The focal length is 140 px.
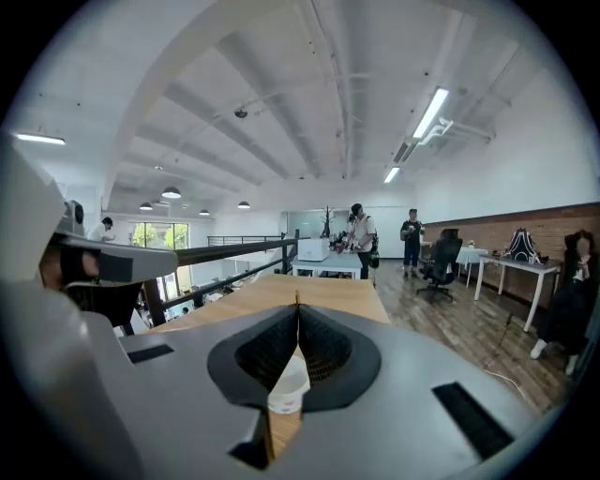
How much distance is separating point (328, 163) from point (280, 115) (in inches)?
99.05

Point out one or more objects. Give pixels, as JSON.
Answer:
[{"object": "handle", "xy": [296, 296]}, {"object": "cup", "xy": [287, 388]}]

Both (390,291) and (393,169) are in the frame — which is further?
(393,169)

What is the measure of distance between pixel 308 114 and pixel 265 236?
5.072 m

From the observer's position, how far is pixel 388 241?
15.971 feet

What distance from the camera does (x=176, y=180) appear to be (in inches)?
175.44

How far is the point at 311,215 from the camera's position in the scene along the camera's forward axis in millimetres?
6114

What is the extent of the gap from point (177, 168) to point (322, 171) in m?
5.309

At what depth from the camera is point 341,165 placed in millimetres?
4288

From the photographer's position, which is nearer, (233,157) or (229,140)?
(229,140)

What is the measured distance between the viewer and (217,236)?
7173 millimetres

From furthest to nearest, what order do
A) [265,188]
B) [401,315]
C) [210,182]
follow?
[265,188], [210,182], [401,315]

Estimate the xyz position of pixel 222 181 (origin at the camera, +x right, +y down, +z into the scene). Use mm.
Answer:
(-3413, -2458, 5510)

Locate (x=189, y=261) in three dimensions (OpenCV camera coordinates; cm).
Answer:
(-53.3, 11.4, 57.5)

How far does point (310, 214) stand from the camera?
6.126 metres

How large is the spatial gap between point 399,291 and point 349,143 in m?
3.443

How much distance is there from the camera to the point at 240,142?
3106mm

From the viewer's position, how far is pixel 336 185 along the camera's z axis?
5421mm
